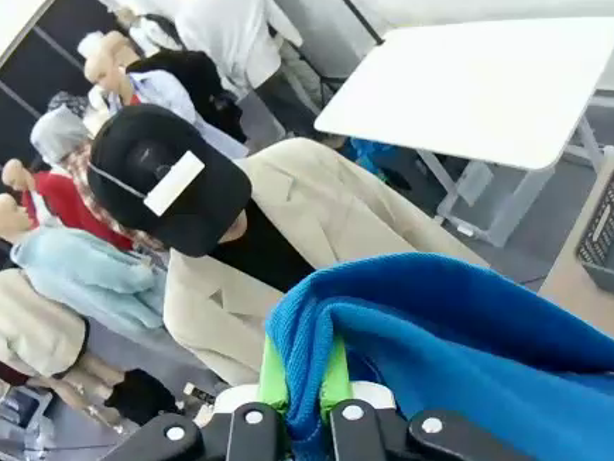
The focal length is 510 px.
Query: Is it the case that the point at (412, 14) is closer to the camera than the point at (515, 162)?
1) No
2) Yes
Result: 1
Query: Is it the case that the point at (71, 447) is closer to the camera than the point at (373, 121)?
1) Yes
2) No
Result: 2
Query: Is it the case that the point at (558, 85) is closer to the camera than the point at (196, 102)?
1) No
2) Yes
Result: 2
Query: What distance separates the point at (518, 145) from the camera?
1) 191 cm
2) 124 cm
Result: 2
Query: The point at (412, 14) from the point at (71, 447), distance?
1) 418 cm
2) 716 cm
Result: 1
